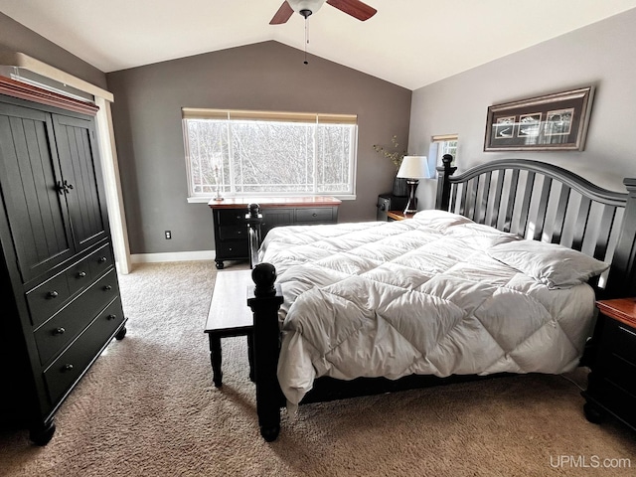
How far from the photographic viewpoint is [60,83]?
9.05 ft

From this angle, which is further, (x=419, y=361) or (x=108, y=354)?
(x=108, y=354)

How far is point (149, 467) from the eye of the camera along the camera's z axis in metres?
1.49

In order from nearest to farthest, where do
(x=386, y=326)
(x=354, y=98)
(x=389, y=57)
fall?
1. (x=386, y=326)
2. (x=389, y=57)
3. (x=354, y=98)

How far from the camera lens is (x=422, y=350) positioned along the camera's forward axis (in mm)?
1613

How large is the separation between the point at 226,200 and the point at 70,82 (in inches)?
73.4

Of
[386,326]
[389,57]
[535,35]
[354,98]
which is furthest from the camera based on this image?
[354,98]

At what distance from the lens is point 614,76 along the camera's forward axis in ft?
6.75

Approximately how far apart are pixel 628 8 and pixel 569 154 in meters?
0.89

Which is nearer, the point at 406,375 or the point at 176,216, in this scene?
the point at 406,375

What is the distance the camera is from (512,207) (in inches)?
109

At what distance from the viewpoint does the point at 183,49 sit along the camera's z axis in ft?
11.7

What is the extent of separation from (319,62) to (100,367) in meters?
4.03

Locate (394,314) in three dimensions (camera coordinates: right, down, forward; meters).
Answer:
(0.38, 0.38, 1.61)

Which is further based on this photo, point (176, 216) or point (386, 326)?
point (176, 216)

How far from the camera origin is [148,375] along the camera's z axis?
2.12 m

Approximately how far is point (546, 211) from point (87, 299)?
10.9ft

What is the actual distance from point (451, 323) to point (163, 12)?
316cm

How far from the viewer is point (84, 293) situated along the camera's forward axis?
206 cm

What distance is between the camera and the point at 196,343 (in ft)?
8.14

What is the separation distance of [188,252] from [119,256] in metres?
0.79

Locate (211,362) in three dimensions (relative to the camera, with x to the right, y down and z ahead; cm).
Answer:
(-72, 84, 217)

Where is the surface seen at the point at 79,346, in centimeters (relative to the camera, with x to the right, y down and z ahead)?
(-146, 66, 196)
